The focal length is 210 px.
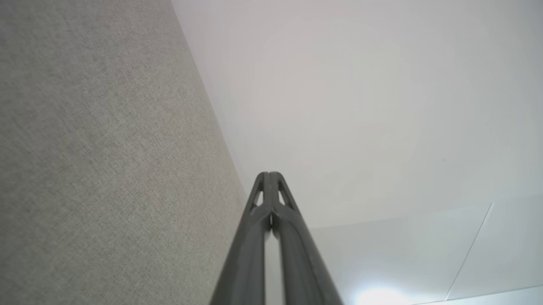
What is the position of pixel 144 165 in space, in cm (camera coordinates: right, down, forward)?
(-12.3, 2.1, 20.3)

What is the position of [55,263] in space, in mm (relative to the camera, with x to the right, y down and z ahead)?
(-133, 74, 122)

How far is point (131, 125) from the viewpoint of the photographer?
0.198 meters

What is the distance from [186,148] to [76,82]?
0.141 metres

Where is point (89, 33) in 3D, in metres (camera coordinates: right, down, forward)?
(-0.154, -0.094, 0.172)

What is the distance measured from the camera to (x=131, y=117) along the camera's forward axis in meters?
0.200

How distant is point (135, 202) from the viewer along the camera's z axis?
185 millimetres

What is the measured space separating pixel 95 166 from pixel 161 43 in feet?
0.639

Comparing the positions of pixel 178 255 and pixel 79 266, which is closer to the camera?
pixel 79 266

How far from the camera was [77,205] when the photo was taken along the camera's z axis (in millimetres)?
140

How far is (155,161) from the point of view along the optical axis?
21.8cm

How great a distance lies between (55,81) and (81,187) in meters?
0.077

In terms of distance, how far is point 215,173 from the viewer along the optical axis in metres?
0.350

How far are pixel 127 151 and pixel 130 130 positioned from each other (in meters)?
0.021

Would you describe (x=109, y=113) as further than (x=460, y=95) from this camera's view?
No

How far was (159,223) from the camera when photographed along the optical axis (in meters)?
0.208

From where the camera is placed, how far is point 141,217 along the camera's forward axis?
18.8 centimetres

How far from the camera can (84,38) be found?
0.548ft

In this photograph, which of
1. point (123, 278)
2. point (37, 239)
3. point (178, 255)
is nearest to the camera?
point (37, 239)

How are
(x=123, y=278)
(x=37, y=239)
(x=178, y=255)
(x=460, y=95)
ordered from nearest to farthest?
(x=37, y=239) → (x=123, y=278) → (x=178, y=255) → (x=460, y=95)

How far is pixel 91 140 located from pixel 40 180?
0.043m

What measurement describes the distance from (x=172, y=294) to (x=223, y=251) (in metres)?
0.120
